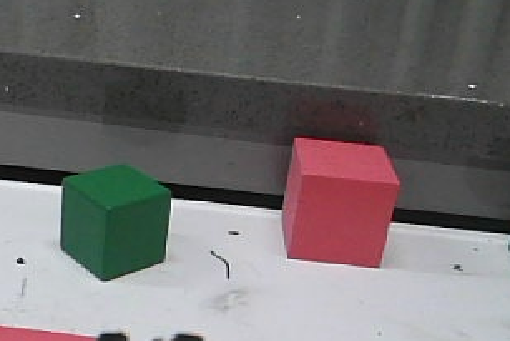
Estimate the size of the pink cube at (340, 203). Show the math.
Real size ≈ 7.9 cm
Opposite edges: (334, 261), (347, 143)
Size in the image = √((347 - 334)² + (261 - 143)²) = 119 px
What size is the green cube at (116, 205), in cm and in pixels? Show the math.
Real size ≈ 6.9 cm
Opposite edges: (116, 165), (116, 276)
Size in the image = 276 - 165 = 111 px
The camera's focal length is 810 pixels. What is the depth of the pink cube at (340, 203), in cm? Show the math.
Depth = focal length · real size / size in the image = 810 · 7.9 / 119 = 53.8 cm
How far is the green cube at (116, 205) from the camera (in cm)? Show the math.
Depth = focal length · real size / size in the image = 810 · 6.9 / 111 = 50.4 cm
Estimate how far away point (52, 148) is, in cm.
58.5
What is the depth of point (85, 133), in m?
0.577
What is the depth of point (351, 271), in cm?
51.4
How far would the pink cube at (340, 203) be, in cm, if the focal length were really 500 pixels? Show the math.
Depth = focal length · real size / size in the image = 500 · 7.9 / 119 = 33.2 cm
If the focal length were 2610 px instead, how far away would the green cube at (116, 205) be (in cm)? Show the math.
Depth = focal length · real size / size in the image = 2610 · 6.9 / 111 = 162.2 cm
